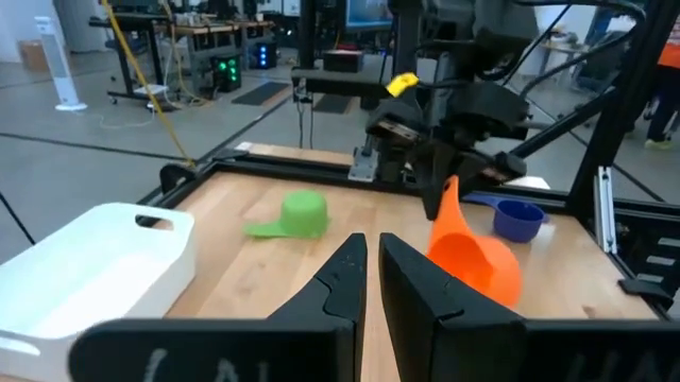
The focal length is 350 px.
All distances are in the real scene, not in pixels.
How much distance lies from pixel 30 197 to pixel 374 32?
239.4cm

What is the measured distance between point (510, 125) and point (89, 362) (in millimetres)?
357

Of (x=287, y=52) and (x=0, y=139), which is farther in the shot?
(x=287, y=52)

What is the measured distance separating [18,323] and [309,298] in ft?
1.423

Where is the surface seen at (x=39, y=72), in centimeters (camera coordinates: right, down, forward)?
(-433.3, -174.2, 487.1)

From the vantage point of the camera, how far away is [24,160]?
8.523ft

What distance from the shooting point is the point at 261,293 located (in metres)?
0.431

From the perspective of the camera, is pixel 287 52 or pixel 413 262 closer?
pixel 413 262

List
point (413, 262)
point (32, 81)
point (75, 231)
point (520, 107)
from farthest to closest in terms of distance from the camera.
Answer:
point (32, 81) → point (75, 231) → point (520, 107) → point (413, 262)

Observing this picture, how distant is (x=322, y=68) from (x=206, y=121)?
2.950m

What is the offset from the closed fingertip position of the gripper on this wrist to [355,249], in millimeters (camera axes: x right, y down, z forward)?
(-7, -4, -17)

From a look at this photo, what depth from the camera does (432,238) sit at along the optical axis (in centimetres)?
32.1

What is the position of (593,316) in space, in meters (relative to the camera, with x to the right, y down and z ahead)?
(0.315, 0.154, 0.428)

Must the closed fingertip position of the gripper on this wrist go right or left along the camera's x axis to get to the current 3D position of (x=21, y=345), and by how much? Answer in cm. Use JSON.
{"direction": "left", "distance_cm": 27.0}

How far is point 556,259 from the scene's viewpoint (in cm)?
52.9

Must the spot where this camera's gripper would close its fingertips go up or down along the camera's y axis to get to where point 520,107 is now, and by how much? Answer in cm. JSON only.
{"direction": "up", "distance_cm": 10.3}

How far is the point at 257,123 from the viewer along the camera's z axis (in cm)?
371.5

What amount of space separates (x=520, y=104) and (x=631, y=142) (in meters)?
4.655

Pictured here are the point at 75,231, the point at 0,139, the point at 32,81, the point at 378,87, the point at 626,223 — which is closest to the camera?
the point at 75,231

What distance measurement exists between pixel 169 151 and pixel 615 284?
3102 millimetres

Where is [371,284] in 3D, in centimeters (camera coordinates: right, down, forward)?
(3.8, 12.0, 45.5)

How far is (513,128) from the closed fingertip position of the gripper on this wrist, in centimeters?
29.0

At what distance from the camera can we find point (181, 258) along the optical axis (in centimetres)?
40.0

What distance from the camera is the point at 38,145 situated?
9.369ft

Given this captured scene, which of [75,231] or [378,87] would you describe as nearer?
[75,231]

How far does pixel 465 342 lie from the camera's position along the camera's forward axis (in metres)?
0.049

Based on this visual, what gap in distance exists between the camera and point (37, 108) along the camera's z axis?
3692 millimetres
